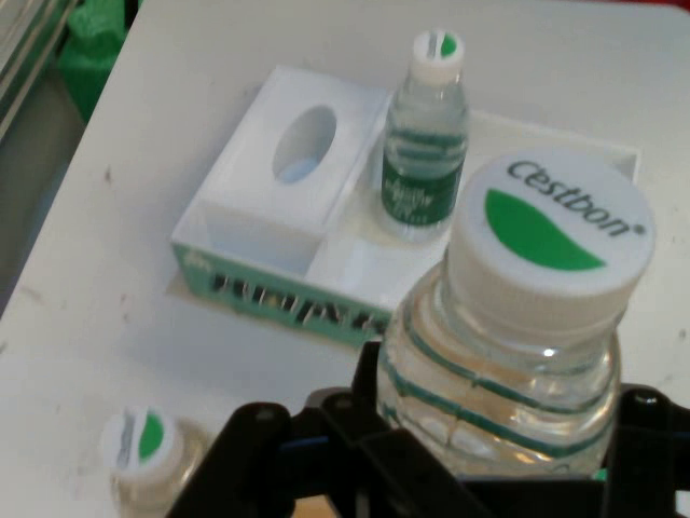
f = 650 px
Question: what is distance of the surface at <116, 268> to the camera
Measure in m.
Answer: 0.537

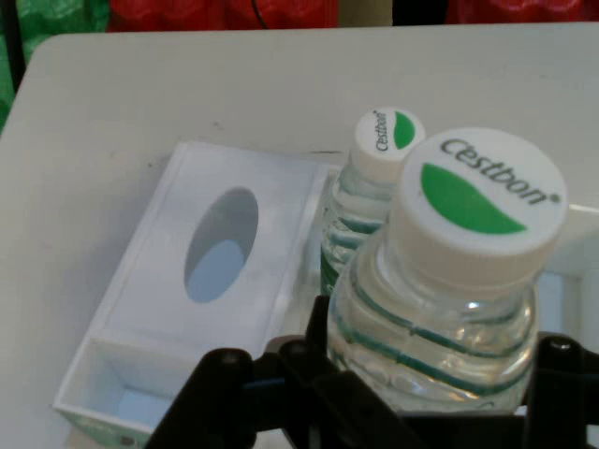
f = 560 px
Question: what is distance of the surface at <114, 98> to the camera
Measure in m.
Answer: 0.543

